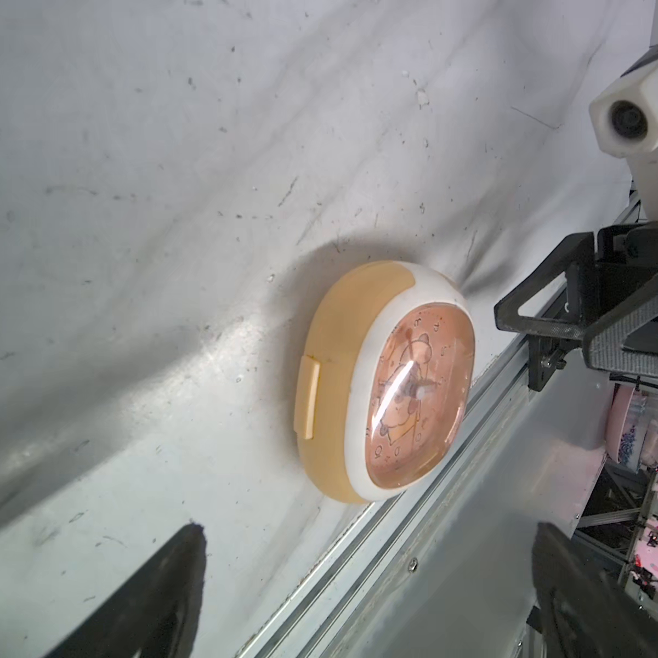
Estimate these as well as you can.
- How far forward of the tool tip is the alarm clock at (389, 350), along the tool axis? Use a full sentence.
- Along the tool axis, the alarm clock at (389, 350) sits beyond the tool tip by 64 millimeters.
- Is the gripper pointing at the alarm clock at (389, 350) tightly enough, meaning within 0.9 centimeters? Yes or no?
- No.
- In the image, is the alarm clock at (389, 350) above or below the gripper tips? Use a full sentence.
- In the image, the alarm clock at (389, 350) is above the gripper tips.
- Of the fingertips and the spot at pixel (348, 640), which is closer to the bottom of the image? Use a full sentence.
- The spot at pixel (348, 640) is nearer the bottom of the image than the fingertips.
